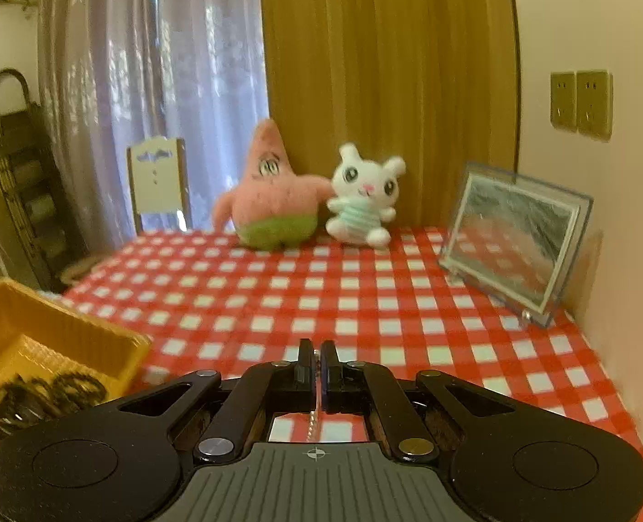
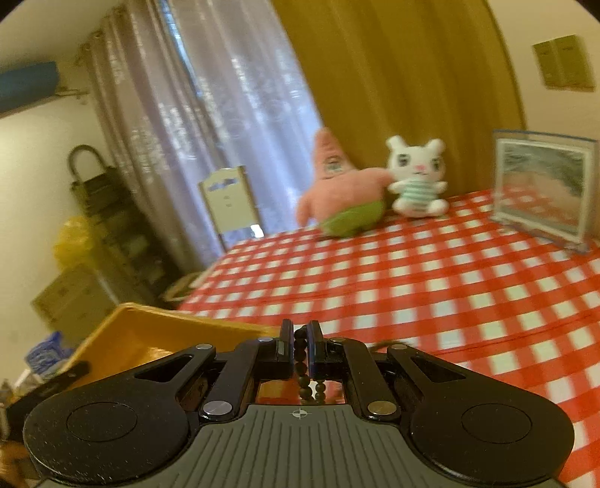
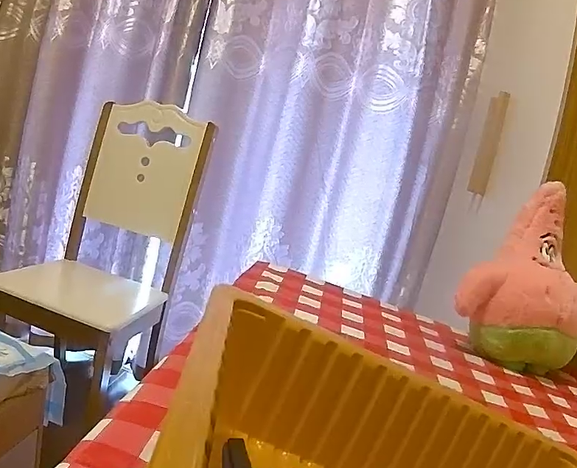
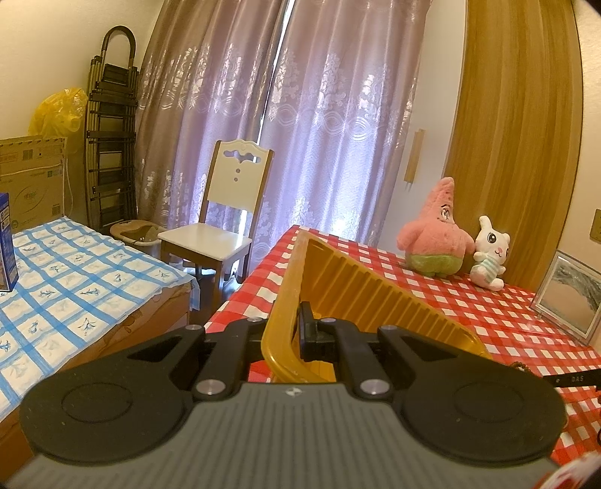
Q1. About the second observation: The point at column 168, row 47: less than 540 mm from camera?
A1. No

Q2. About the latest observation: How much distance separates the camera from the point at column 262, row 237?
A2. About 1692 mm

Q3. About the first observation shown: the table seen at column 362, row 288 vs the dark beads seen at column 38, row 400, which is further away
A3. The table

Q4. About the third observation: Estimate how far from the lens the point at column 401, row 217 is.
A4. About 1601 mm

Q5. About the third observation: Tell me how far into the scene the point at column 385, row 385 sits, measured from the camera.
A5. About 281 mm

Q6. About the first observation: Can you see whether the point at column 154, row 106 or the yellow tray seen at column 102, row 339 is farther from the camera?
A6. The point at column 154, row 106

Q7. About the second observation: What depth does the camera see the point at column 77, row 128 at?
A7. About 1612 mm

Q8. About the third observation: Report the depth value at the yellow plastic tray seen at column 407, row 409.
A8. About 282 mm

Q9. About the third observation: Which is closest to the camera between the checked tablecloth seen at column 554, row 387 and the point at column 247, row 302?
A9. The point at column 247, row 302

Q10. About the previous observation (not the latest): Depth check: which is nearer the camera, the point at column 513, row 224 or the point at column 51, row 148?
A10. The point at column 513, row 224

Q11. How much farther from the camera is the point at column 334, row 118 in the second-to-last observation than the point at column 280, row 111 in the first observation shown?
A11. 975 mm

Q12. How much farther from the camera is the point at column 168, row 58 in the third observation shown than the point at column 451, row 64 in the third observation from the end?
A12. 1156 mm

